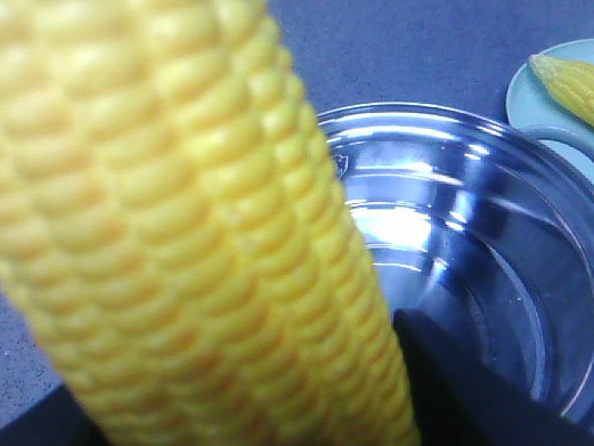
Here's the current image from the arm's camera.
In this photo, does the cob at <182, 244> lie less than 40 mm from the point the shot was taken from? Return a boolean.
False
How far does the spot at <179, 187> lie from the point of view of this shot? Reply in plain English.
Its depth is about 63 mm.
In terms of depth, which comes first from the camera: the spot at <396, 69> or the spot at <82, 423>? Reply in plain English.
The spot at <82, 423>, by the look of it.
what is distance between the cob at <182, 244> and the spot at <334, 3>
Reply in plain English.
About 662 mm.
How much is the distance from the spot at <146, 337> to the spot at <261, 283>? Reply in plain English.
Approximately 15 mm.
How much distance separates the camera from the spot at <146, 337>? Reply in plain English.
68 mm or so.
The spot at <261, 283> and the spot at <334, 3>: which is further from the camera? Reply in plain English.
Looks like the spot at <334, 3>.
